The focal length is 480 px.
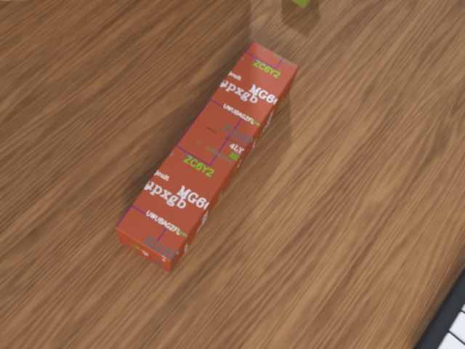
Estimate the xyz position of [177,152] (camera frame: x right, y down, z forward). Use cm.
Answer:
(-4.0, -1.6, 34.4)

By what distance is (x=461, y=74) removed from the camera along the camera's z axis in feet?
1.477

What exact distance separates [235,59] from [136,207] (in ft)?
0.580

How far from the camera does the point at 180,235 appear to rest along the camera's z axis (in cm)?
31.9

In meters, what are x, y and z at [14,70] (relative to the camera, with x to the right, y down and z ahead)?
(-0.182, -0.087, 0.400)

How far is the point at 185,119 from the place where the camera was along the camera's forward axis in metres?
0.399

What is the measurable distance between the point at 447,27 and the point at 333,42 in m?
0.122

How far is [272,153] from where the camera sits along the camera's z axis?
1.296 ft

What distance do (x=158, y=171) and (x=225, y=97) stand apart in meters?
0.080

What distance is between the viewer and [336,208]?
1.250 ft

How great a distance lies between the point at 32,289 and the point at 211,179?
14.6cm

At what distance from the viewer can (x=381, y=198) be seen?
0.389 meters

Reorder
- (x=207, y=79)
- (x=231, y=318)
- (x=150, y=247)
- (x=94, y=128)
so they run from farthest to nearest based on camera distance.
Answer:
(x=207, y=79), (x=94, y=128), (x=231, y=318), (x=150, y=247)

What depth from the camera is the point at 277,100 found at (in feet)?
1.243

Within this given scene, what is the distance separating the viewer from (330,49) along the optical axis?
446mm

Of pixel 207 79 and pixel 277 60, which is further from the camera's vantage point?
pixel 207 79

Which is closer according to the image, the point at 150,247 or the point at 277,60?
the point at 150,247

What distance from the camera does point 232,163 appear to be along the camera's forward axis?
1.133 feet

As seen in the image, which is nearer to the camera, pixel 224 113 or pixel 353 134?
pixel 224 113

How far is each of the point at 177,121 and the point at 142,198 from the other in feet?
0.309

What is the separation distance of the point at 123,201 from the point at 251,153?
109 millimetres

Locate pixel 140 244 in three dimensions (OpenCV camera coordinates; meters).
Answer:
(-0.061, 0.047, 0.317)

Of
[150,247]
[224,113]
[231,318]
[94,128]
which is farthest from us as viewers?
[94,128]
